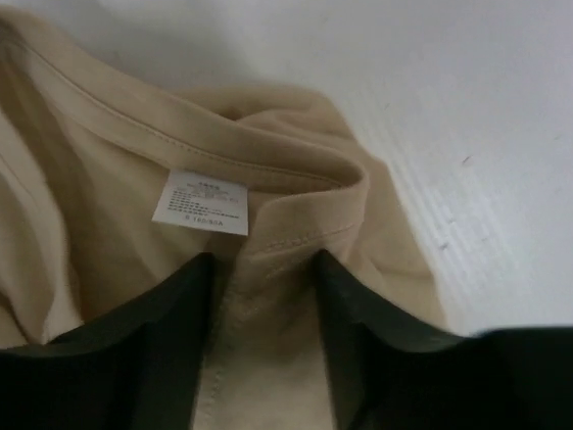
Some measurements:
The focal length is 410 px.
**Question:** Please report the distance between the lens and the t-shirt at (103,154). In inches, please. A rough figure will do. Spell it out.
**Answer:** six inches

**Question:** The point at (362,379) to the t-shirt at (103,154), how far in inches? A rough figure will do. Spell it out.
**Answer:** five inches

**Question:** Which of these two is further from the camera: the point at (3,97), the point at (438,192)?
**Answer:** the point at (438,192)

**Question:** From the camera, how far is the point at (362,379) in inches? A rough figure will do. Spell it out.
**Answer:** three inches

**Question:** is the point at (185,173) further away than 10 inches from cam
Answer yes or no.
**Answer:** no

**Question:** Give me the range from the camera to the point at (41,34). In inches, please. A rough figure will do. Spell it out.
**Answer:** six inches

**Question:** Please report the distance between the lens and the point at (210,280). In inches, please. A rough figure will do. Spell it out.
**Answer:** six inches

